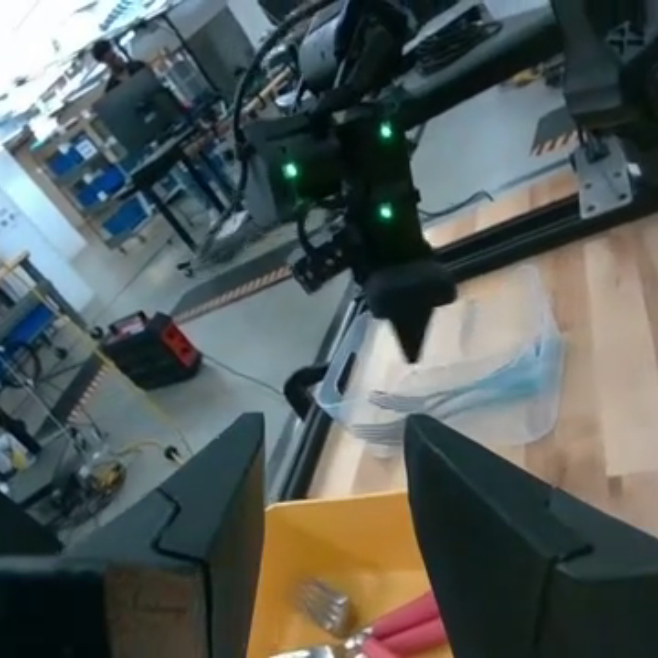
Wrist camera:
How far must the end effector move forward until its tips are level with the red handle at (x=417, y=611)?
20.4 centimetres.
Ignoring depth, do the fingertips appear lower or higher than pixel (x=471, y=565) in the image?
Higher.
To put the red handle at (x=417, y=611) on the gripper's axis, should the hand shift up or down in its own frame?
Down.
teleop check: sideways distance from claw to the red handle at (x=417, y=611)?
Right: 7.7 centimetres.
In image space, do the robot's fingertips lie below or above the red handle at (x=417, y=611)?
Above.
